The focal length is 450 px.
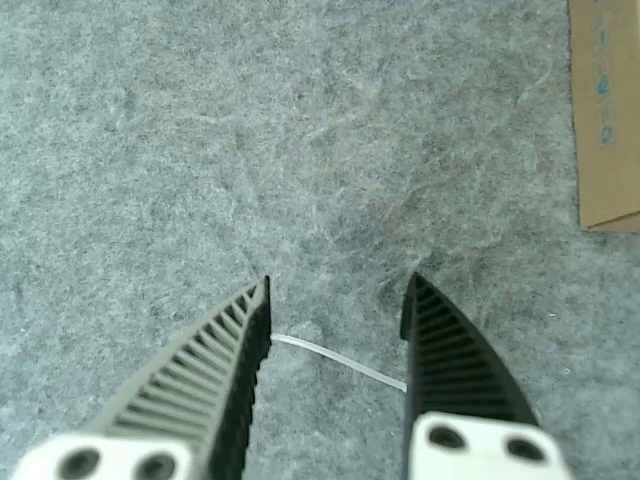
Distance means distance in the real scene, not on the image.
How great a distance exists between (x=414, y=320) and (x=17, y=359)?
19.4cm

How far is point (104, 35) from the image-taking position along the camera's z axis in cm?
23.1

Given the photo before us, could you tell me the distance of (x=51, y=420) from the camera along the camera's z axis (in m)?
0.206

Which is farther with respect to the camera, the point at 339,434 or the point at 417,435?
the point at 339,434

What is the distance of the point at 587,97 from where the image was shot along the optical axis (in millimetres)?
202

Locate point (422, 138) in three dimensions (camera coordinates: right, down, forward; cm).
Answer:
(4.9, -5.1, 21.5)

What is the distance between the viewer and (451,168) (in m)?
0.212

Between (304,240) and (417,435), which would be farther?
(304,240)

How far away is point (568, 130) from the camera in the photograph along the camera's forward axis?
0.696ft

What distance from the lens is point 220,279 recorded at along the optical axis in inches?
8.30

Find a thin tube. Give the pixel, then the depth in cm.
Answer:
(335, 358), 20.3 cm

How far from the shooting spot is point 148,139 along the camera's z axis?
8.72 inches

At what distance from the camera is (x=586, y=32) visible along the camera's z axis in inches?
8.02

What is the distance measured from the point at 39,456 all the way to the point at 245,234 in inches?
5.80

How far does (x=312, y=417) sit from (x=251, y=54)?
17.6cm

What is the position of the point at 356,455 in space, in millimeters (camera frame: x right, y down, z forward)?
(16, 92, 198)

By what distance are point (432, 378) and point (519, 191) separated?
0.470 feet
